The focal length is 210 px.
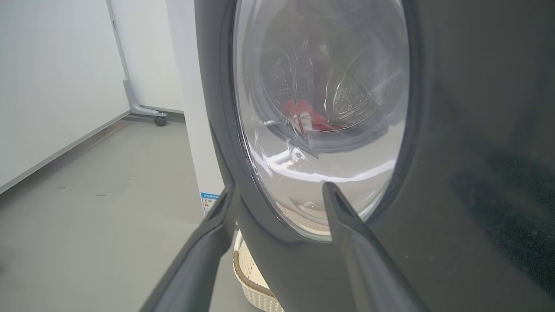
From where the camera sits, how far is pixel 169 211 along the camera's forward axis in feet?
1.907

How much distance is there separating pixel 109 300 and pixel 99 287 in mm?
36

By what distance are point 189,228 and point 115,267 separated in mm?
173

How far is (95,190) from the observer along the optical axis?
1.866ft

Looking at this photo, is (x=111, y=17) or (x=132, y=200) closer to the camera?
(x=132, y=200)

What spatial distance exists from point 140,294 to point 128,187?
0.314 metres

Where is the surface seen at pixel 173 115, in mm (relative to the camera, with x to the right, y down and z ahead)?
(-493, -236, 977)

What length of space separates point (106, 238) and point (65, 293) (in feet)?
0.408

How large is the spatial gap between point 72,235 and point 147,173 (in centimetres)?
24.5

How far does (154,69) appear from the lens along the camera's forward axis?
0.898 metres

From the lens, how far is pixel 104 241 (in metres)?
0.476

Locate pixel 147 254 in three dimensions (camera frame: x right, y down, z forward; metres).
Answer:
(-0.307, 0.207, 0.482)

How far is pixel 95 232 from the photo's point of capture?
0.486 meters

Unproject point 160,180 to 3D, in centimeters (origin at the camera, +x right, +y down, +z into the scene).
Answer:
(-37.3, 4.4, 65.5)

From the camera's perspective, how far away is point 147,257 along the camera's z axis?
47.6cm

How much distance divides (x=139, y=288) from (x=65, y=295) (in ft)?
0.431

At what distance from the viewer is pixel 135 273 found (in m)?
0.447

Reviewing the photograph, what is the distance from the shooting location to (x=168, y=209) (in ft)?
1.916

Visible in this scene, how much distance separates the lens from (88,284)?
1.328 feet
